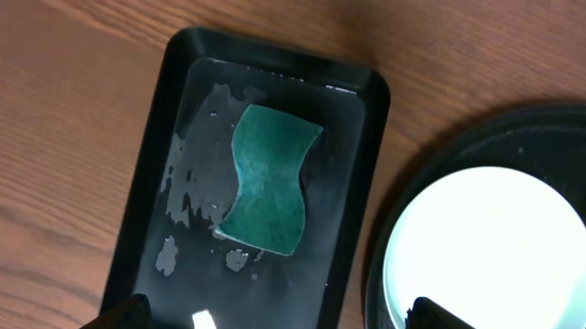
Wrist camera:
from the fingertips, is the tray near 553,142 under 20 centimeters away
Format: JSON Answer: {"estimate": false}
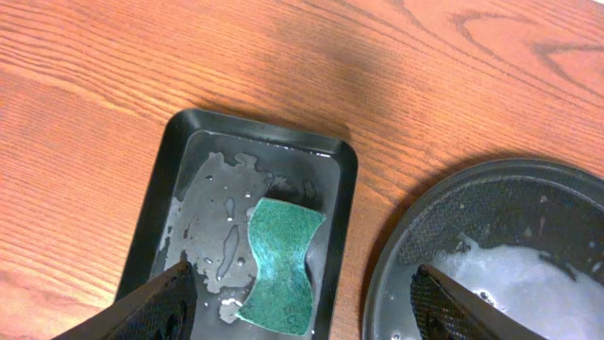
from the fingertips, is the green sponge near 276,308 under 30 centimeters away
Format: JSON Answer: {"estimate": true}
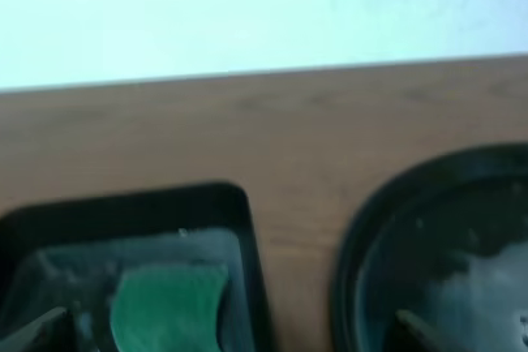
from the fingertips, is the green sponge near 166,305 under 7 centimeters away
Format: JSON Answer: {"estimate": false}
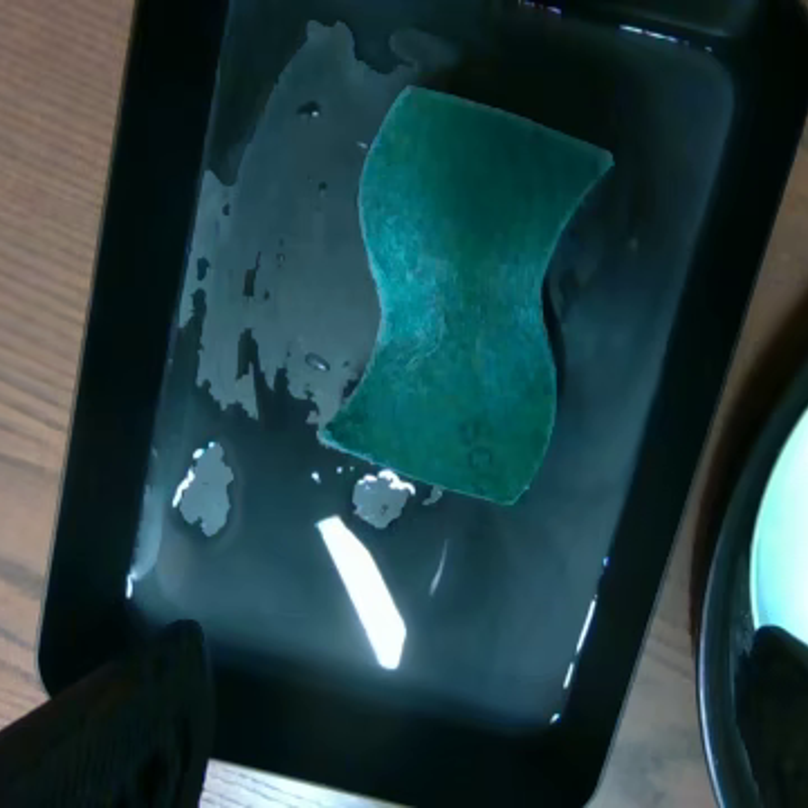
from the fingertips, is the tray near 429,692 under 27 centimeters away
Format: JSON Answer: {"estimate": true}
